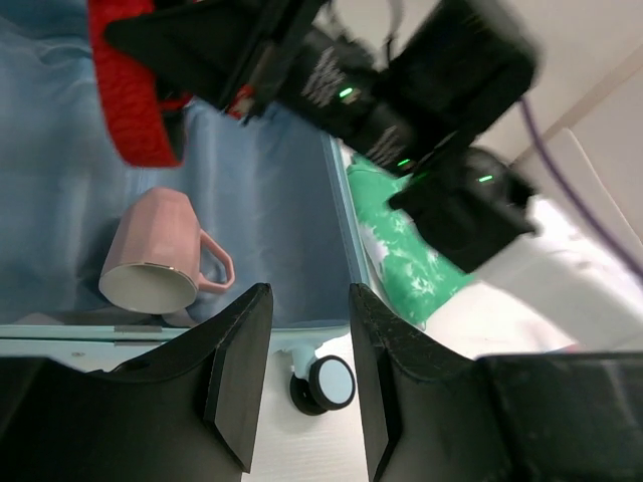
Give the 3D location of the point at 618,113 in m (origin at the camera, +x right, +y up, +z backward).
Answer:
(0.625, 0.282, -0.826)

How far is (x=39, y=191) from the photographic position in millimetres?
384

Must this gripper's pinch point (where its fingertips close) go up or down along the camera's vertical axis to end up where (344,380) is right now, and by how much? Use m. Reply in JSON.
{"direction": "down", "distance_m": 0.125}

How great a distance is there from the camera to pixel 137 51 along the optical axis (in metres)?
0.22

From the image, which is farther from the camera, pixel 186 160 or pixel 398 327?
pixel 186 160

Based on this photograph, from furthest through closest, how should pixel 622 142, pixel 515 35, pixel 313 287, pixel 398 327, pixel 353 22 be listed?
pixel 622 142 > pixel 353 22 > pixel 313 287 > pixel 515 35 > pixel 398 327

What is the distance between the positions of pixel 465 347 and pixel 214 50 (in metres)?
0.54

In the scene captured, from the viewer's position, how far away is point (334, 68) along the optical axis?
0.755ft

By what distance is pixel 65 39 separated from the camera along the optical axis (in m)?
0.47

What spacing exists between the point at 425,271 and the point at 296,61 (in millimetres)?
416

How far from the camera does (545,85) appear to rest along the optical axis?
82.1 centimetres

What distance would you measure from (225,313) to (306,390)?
0.33m

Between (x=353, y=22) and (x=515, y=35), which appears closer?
(x=515, y=35)

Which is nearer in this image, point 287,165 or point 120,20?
point 120,20

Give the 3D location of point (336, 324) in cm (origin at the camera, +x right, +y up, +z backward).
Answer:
(1.1, -7.4, -37.3)

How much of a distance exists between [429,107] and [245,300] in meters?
0.17

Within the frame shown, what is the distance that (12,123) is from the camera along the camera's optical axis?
41.0 centimetres

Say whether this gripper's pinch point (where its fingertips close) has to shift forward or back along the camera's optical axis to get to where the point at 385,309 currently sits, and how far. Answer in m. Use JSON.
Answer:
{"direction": "back", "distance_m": 0.039}

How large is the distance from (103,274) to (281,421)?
0.23 meters

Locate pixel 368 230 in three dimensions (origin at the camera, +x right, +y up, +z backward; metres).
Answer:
(0.066, 0.024, -0.588)

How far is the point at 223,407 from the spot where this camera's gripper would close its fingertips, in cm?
7.3

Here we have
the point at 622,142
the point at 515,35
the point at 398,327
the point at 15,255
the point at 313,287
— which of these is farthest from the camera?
the point at 622,142

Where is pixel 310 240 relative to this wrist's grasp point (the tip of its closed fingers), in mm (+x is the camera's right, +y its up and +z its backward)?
(-10, 24, -324)

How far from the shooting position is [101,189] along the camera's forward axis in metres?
0.42

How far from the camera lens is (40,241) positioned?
36.2 cm

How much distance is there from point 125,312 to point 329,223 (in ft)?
0.76

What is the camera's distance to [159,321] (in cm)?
38.6
